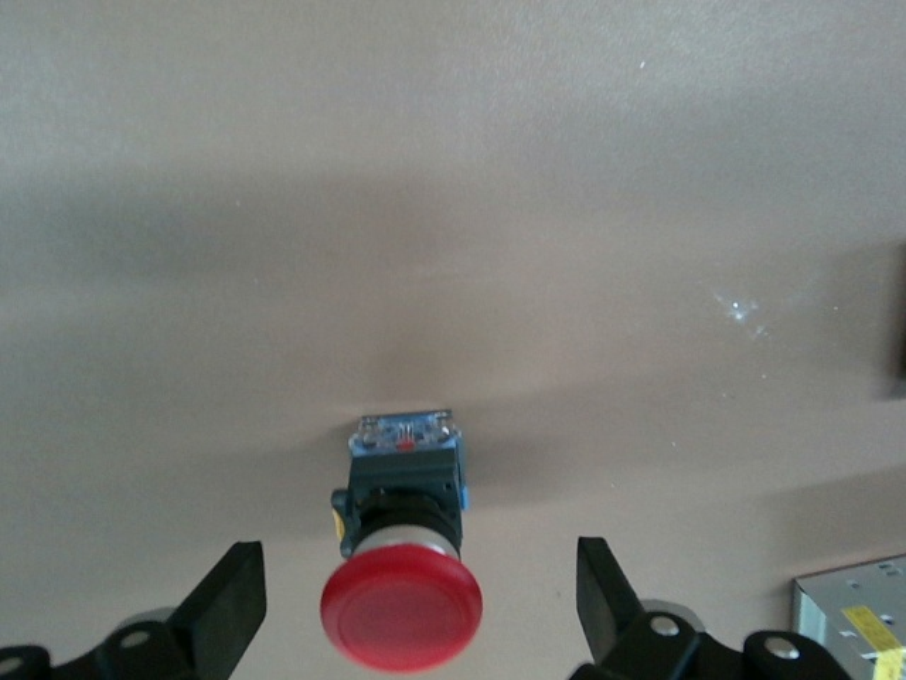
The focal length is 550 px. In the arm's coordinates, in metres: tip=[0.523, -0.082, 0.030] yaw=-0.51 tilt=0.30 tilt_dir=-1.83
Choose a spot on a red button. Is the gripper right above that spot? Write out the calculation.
Red button: pixel (402, 607)
Spot straight below the gripper: (423, 553)
Gap right in the picture ≈ -0.005 m
Gap up in the picture ≈ 0.015 m (measured in the arm's xy plane; from this camera angle, the point appears below the landing spot)
Picture right, in the arm's axes = (cos(yaw), sin(yaw)) = (cos(-0.51), sin(-0.51)) = (0.873, -0.488)
Picture up, in the arm's axes = (-sin(yaw), cos(yaw)) = (0.488, 0.873)
Move = gap right · picture right + gap up · picture up = -0.005 · (0.873, -0.488) + 0.015 · (0.488, 0.873) = (0.003, 0.016) m
Target = tip + move = (0.523, -0.082) + (0.003, 0.016) = (0.526, -0.066) m
Distance to move = √(0.003² + 0.016²) = 0.016 m
Lined up (within 0.02 m)? 0.016 < 0.02, so yes
